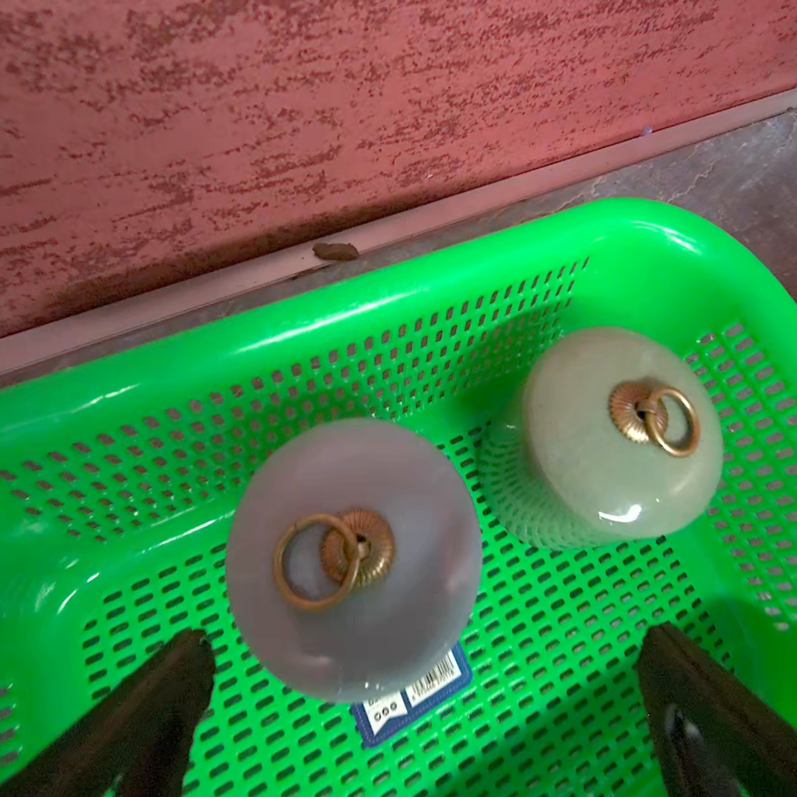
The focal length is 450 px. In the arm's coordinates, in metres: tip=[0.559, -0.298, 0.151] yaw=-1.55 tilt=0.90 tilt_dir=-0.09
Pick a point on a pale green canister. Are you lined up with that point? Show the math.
Pale green canister: at (613, 427)
Going straight down, the gripper lands at: (407, 638)
Error right in the image: about 0.073 m
Error up in the image: about 0.062 m
Image right, in the arm's axes = (cos(yaw), sin(yaw)) = (cos(-1.55), sin(-1.55)) = (0.021, -1.000)
Image up, in the arm's axes = (-sin(yaw), cos(yaw)) = (1.000, 0.021)
Move = error right * image right + error up * image up = 0.073 * (0.021, -1.000) + 0.062 * (1.000, 0.021) = (0.064, -0.072) m
Target = tip + move = (0.559, -0.298) + (0.064, -0.072) = (0.623, -0.370) m
Distance to move = sqrt(0.064^2 + (-0.072)^2) = 0.096 m
Lined up (within 0.02 m)? 0.096 >= 0.02, so no
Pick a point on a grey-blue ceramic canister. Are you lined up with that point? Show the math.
Grey-blue ceramic canister: at (355, 558)
Going straight down, the gripper lands at: (407, 638)
Error right in the image: about -0.016 m
Error up in the image: about 0.019 m
Image right, in the arm's axes = (cos(yaw), sin(yaw)) = (cos(-1.55), sin(-1.55)) = (0.021, -1.000)
Image up, in the arm's axes = (-sin(yaw), cos(yaw)) = (1.000, 0.021)
Move = error right * image right + error up * image up = -0.016 * (0.021, -1.000) + 0.019 * (1.000, 0.021) = (0.019, 0.016) m
Target = tip + move = (0.559, -0.298) + (0.019, 0.016) = (0.578, -0.282) m
Distance to move = sqrt(0.019^2 + 0.016^2) = 0.025 m
Lined up (within 0.02 m)? 0.025 >= 0.02, so no
